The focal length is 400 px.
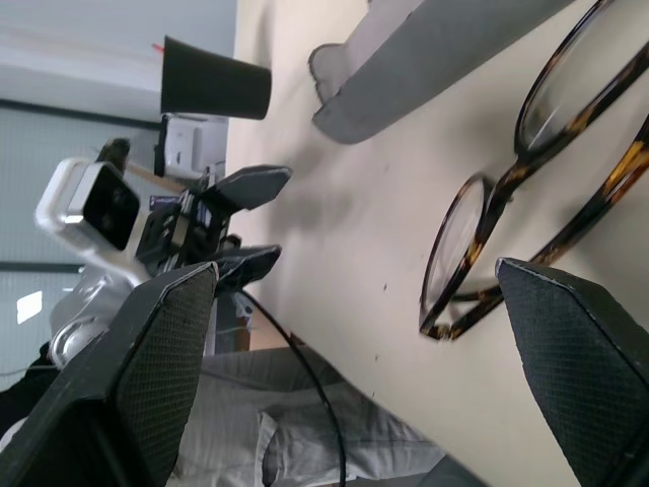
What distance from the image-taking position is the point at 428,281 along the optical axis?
0.173 metres

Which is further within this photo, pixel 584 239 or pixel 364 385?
pixel 364 385

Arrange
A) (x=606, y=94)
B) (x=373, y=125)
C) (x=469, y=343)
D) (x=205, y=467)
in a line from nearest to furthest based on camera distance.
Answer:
1. (x=606, y=94)
2. (x=469, y=343)
3. (x=373, y=125)
4. (x=205, y=467)

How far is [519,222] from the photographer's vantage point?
0.132 meters

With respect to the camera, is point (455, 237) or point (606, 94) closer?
point (606, 94)

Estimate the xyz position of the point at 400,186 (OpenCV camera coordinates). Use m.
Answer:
(0.041, -0.029, 0.201)

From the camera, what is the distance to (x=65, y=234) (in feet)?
0.749

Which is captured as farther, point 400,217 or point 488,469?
point 400,217

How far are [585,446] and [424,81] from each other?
0.495ft

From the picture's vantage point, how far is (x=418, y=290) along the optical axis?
181mm

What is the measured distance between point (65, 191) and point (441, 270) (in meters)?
0.213

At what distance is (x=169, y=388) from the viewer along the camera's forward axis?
2.77 inches

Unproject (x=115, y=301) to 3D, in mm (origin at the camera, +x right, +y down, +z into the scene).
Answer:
(-160, 46, 311)

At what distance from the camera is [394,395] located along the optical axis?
19.7 cm

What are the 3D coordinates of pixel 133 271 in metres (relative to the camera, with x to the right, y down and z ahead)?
(-0.125, 0.019, 0.267)

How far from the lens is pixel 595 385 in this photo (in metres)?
0.065

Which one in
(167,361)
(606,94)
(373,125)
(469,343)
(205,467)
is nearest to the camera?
(167,361)

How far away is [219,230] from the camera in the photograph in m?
0.289

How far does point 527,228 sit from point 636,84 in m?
0.048

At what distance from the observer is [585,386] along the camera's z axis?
0.223 feet

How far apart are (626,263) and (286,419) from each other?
32.84 inches

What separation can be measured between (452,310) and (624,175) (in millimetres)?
77

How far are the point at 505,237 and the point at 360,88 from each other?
10.2 cm
